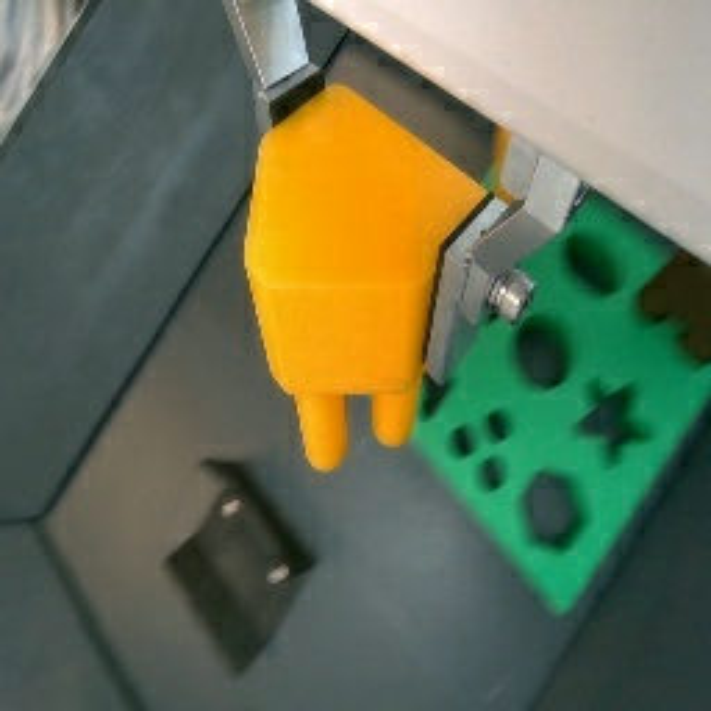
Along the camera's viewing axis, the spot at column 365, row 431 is 45.7 cm out.
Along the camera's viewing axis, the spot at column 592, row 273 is 40.1 cm out.
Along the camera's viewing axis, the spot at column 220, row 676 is 45.3 cm out.
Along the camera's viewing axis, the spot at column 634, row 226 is 39.4 cm out.
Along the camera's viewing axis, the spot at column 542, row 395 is 37.3 cm out.
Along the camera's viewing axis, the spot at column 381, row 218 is 11.6 cm out.
